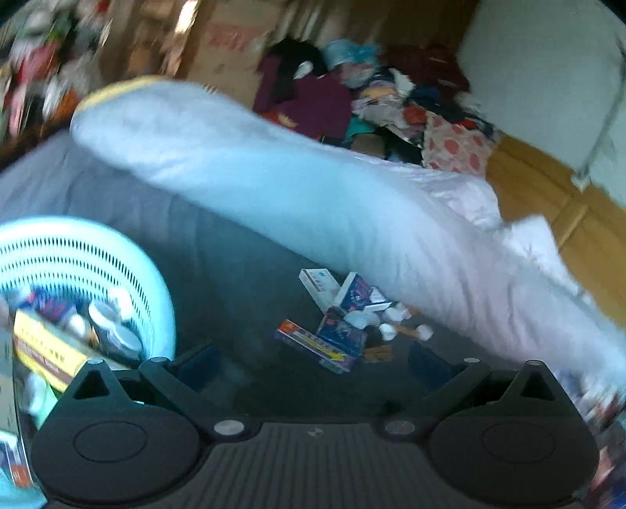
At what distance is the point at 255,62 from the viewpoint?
1312 mm

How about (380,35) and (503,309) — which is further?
(380,35)

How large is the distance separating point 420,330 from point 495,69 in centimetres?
186.6

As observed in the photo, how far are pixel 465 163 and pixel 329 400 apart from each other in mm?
1322

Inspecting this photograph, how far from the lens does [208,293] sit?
1.380 feet

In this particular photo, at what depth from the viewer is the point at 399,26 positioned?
4.841 ft

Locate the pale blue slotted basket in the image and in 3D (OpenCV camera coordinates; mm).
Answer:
[117, 266], at (-225, -4, 273)

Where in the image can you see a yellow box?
[47,347]

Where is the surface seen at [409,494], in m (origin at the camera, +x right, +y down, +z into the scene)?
(0.017, 0.041, 0.040)

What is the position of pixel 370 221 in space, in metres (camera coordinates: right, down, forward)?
(0.101, -0.095, 0.560)

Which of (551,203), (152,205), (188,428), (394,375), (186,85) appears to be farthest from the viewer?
(551,203)

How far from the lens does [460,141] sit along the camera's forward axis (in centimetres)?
124.8

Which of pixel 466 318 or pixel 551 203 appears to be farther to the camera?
pixel 551 203

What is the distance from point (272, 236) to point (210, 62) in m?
1.393

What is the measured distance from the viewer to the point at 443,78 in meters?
1.414

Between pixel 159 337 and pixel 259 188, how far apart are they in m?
0.407

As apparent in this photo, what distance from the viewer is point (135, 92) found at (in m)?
0.675

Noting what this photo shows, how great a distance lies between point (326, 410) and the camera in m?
0.342

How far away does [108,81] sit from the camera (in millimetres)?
1412
